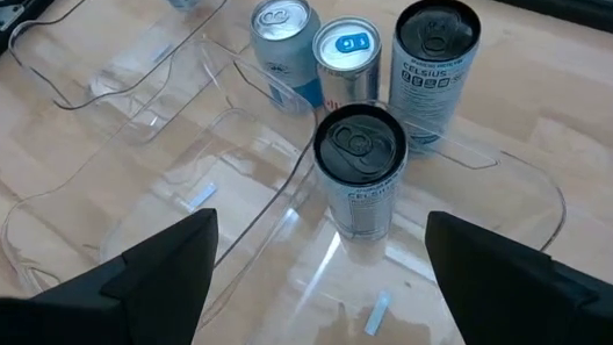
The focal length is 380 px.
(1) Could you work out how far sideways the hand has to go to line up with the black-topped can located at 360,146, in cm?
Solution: 3.3 centimeters to the right.
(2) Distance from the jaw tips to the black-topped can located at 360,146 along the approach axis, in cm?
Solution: 11.8 centimeters.
